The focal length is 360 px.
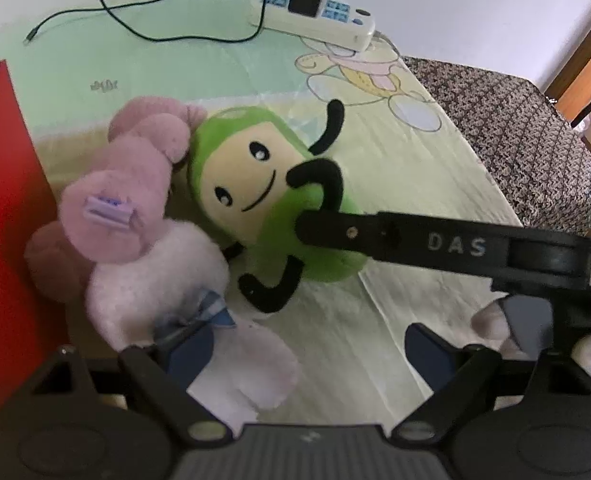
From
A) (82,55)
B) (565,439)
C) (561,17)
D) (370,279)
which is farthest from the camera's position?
(561,17)

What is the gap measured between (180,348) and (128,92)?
286mm

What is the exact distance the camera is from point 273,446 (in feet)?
0.175

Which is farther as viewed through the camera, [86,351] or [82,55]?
[82,55]

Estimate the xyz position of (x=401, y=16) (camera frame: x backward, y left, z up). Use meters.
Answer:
(-0.594, -0.210, 0.455)

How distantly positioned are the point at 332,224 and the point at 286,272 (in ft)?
0.145

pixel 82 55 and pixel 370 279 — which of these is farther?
pixel 82 55

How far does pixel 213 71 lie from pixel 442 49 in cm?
62.9

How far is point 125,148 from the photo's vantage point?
15.1 cm

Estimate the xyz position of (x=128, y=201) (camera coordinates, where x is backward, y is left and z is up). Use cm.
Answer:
(-12.8, 6.5, 1.5)

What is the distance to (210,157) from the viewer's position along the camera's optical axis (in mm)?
190

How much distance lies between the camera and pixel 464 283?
0.259 m

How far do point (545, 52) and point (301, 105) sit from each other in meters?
0.975

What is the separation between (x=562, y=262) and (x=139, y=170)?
0.171 metres

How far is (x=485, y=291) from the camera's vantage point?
0.259 metres

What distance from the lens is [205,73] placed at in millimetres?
328

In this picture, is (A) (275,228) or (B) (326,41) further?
(B) (326,41)

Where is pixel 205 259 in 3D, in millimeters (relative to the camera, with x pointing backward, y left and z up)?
(-165, 43, -9)

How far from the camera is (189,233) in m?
0.166

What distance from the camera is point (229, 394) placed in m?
0.157

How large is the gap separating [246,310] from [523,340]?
0.155 metres

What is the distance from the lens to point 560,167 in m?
0.641

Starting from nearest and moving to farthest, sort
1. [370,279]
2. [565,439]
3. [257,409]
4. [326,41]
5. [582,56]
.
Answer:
[565,439] → [257,409] → [370,279] → [326,41] → [582,56]
